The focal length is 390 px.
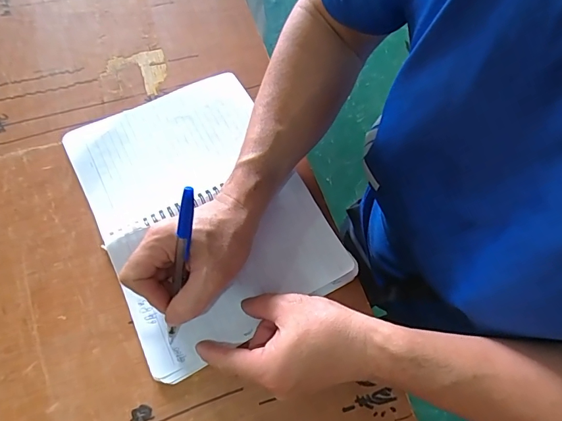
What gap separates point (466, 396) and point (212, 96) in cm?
38.5

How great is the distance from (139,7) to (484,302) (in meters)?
0.533

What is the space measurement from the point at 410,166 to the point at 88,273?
0.310 metres

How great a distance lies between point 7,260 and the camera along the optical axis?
0.374m

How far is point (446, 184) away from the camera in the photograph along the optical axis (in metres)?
0.290

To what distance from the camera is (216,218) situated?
0.331m

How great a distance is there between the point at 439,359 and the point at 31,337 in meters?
0.342

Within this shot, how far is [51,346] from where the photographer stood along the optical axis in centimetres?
34.7

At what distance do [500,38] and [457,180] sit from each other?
10.1 centimetres

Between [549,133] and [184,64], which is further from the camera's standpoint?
[184,64]

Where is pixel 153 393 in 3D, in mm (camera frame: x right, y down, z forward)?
(-109, 157, 336)

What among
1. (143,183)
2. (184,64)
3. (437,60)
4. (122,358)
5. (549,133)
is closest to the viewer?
(549,133)

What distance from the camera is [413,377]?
0.900 feet

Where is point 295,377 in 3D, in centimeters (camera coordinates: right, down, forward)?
(1.0, 12.3, 28.8)

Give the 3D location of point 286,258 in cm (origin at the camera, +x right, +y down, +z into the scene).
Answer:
(0.5, 4.7, 37.8)

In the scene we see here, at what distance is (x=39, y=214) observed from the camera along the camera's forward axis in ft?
1.303

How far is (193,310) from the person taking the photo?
31.2cm

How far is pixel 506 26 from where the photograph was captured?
0.657 feet

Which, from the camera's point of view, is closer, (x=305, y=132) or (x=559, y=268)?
(x=559, y=268)

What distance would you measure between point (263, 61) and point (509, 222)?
0.359 meters

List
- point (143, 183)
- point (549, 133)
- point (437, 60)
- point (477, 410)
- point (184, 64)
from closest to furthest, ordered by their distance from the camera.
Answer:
point (549, 133) < point (437, 60) < point (477, 410) < point (143, 183) < point (184, 64)

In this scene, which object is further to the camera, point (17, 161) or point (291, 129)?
point (17, 161)

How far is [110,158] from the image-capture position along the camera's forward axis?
42.1cm
